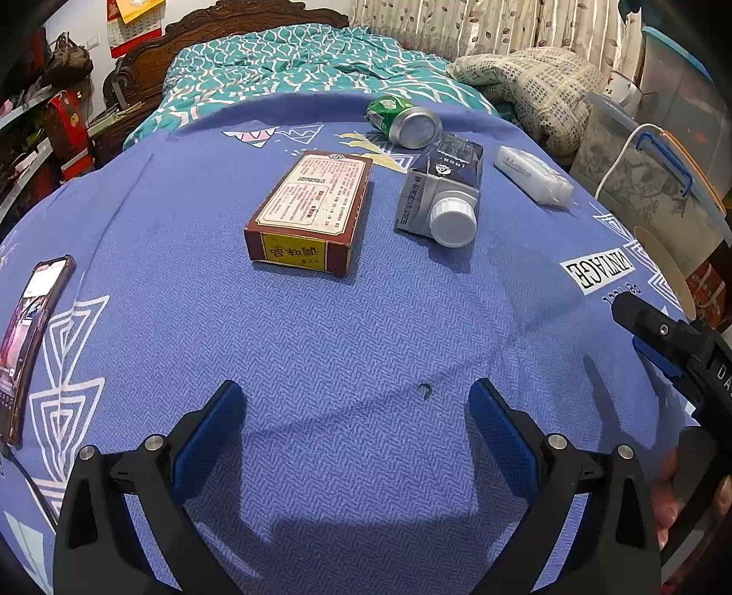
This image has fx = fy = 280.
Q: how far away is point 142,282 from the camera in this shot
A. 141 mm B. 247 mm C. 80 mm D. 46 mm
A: A
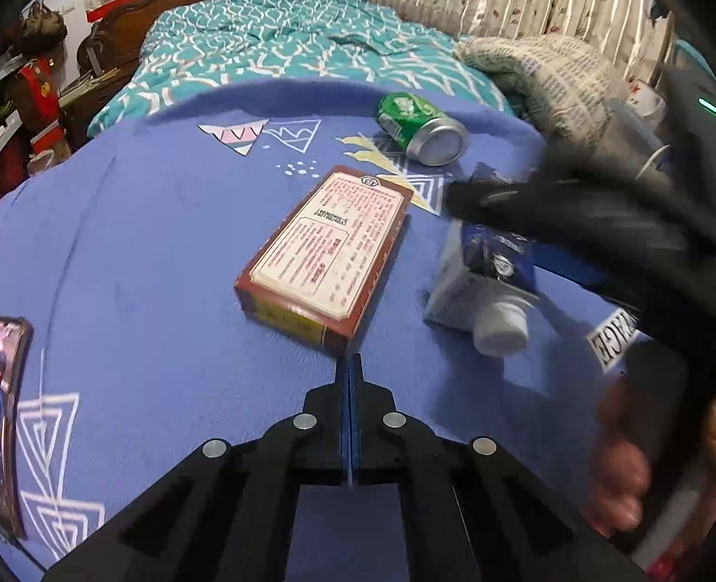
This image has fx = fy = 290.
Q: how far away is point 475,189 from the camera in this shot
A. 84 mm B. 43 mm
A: A
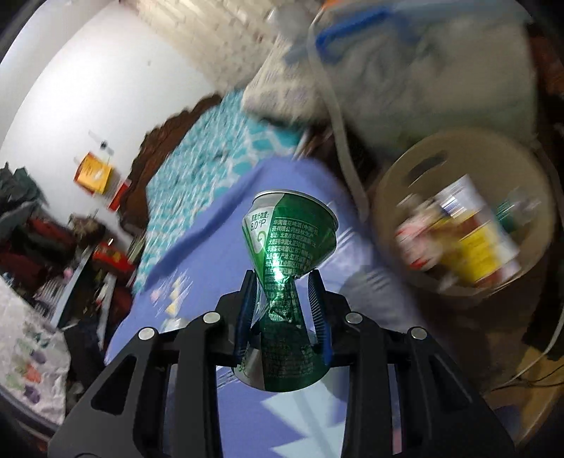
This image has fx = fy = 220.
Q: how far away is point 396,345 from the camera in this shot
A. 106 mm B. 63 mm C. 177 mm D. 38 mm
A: B
